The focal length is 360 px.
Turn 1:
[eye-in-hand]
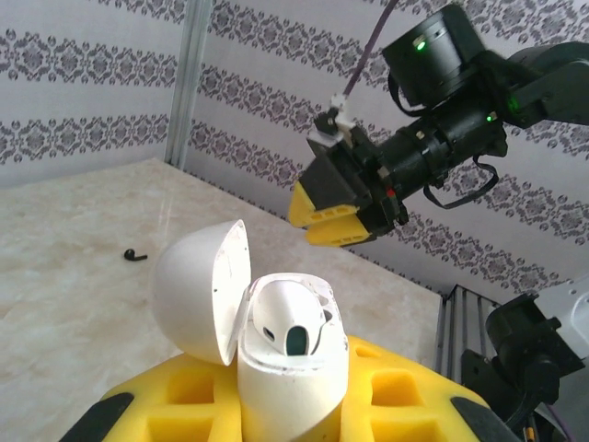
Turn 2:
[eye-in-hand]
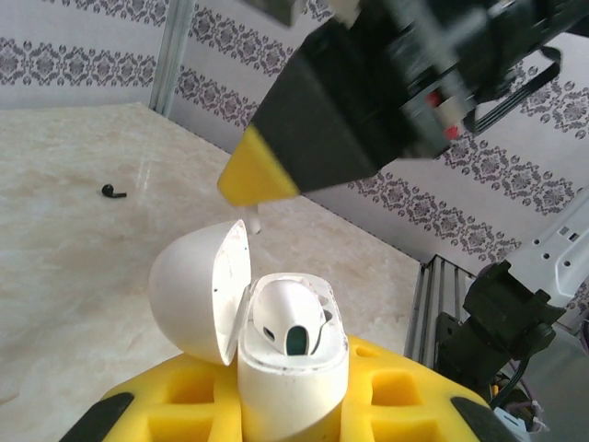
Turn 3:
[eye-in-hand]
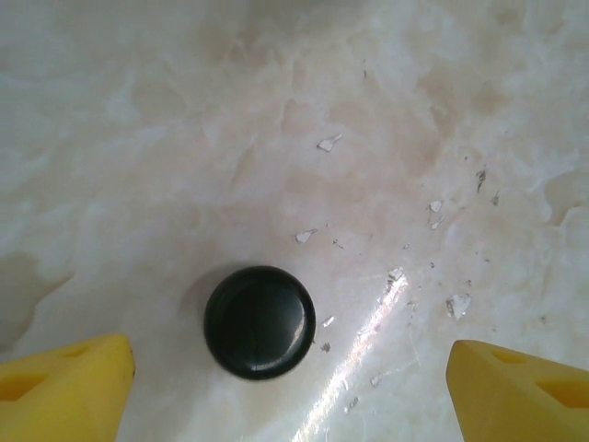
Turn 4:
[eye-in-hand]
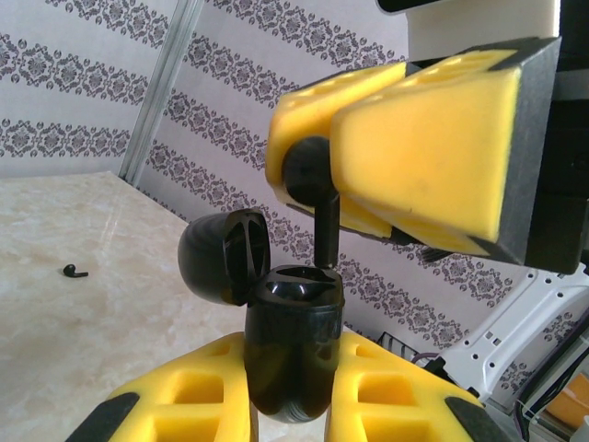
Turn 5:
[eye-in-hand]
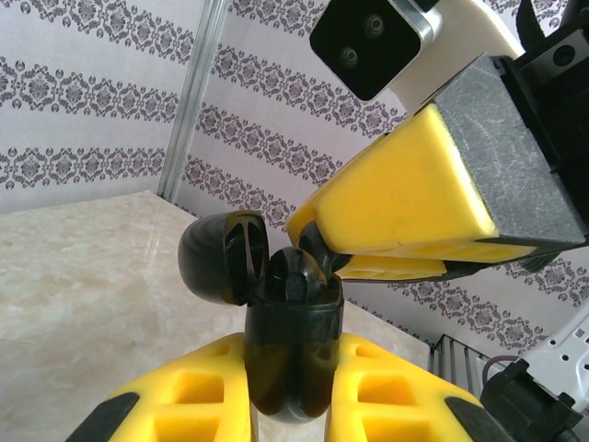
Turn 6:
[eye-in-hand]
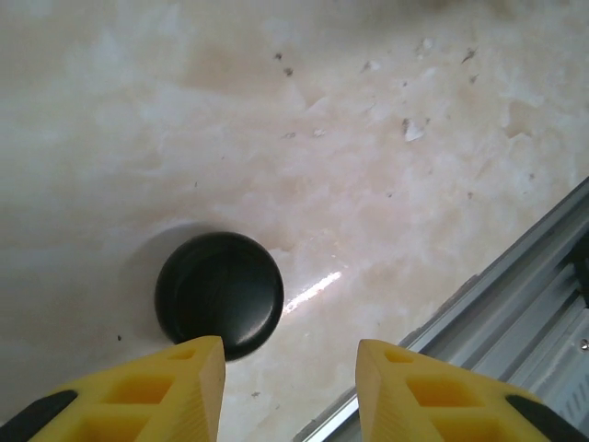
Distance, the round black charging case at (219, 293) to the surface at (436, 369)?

8.2 cm

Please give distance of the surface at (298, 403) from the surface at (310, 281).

5.7 cm

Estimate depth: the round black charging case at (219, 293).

13.2 cm

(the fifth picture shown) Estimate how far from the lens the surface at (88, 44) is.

59.9 cm

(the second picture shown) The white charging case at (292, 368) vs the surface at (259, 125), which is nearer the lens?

The white charging case at (292, 368)

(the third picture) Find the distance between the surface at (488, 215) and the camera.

21.6 cm

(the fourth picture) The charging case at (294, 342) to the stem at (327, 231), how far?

2.6 cm

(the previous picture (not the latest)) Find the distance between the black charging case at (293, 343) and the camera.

6.8 cm

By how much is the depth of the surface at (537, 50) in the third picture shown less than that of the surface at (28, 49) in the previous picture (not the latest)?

27.4 cm

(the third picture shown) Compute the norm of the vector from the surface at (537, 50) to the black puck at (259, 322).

26.7 cm

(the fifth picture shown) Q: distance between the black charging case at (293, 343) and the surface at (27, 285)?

51.6 cm

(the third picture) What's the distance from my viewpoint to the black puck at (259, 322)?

15.1 cm

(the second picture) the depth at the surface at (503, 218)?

67.5 cm

